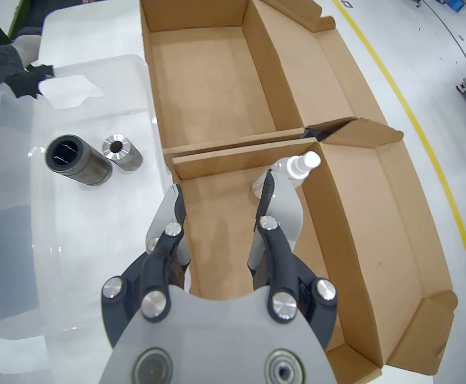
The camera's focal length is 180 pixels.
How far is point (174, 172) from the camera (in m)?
0.231
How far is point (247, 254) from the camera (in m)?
0.268
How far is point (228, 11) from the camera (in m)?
0.341
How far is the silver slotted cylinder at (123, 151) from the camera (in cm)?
24.2
